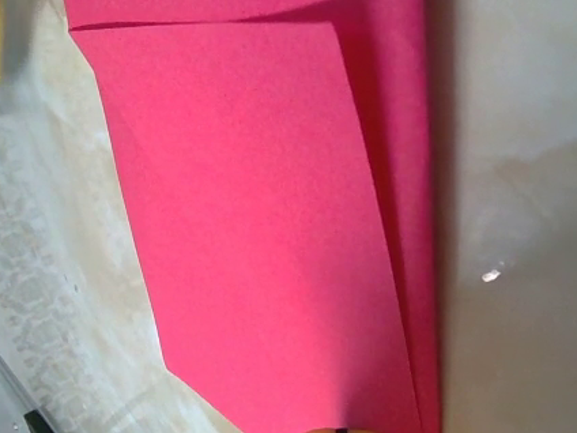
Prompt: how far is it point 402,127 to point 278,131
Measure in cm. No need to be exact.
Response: 2

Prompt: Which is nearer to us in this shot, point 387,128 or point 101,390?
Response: point 387,128

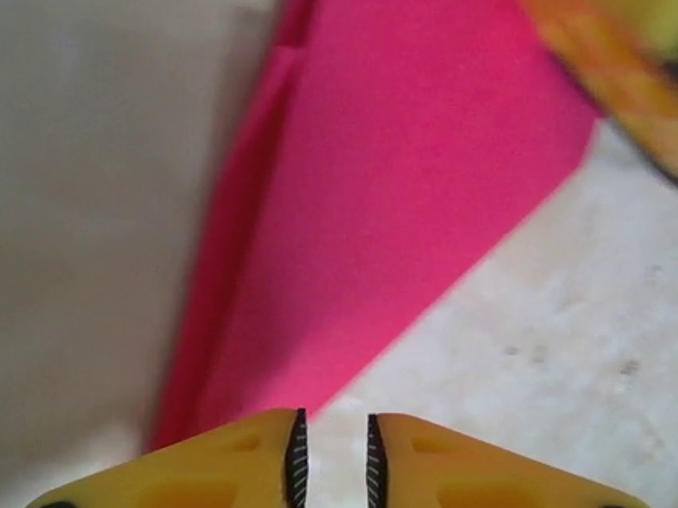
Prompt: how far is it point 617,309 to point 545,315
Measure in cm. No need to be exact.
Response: 4

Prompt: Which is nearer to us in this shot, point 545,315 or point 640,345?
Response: point 545,315

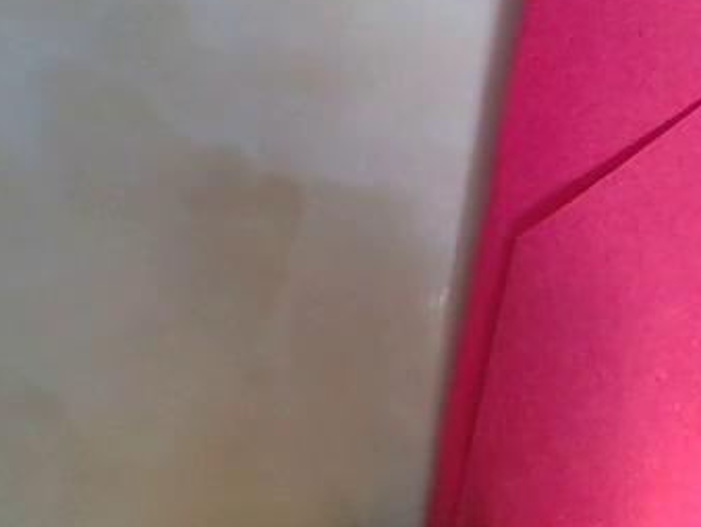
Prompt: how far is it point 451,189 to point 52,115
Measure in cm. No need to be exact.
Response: 4

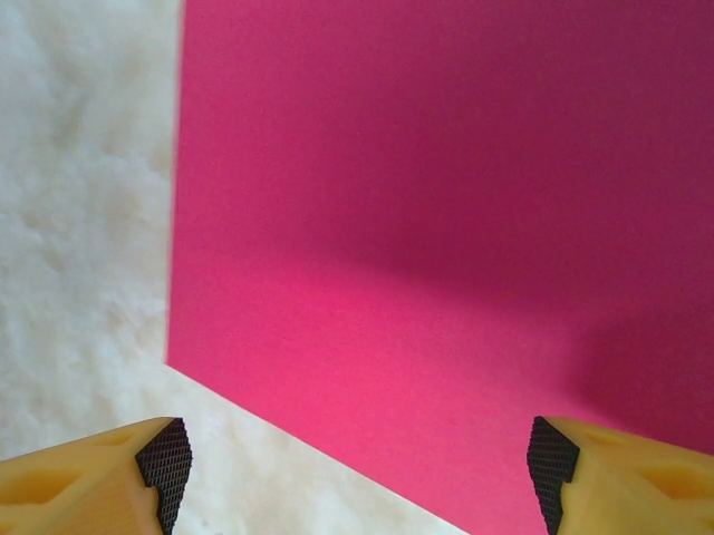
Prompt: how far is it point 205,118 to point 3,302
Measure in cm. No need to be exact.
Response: 23

